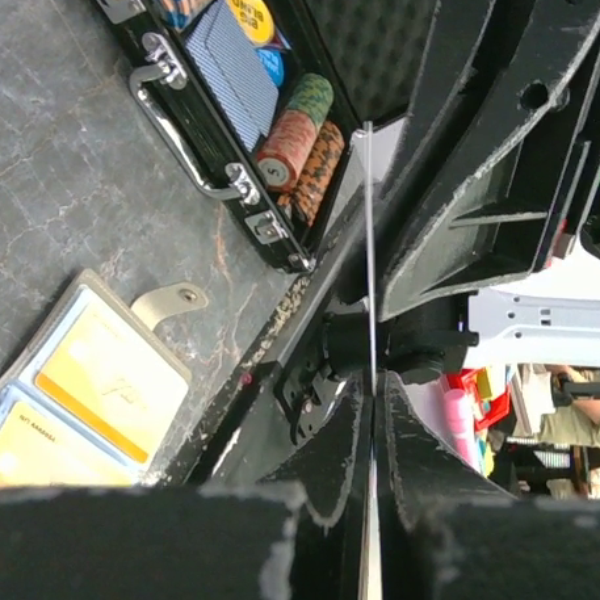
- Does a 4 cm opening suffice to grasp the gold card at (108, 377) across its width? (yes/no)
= No.
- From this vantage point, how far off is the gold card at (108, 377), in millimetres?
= 311
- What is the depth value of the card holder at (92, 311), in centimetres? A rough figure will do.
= 30
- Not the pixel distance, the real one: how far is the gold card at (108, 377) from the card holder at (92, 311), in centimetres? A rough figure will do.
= 4
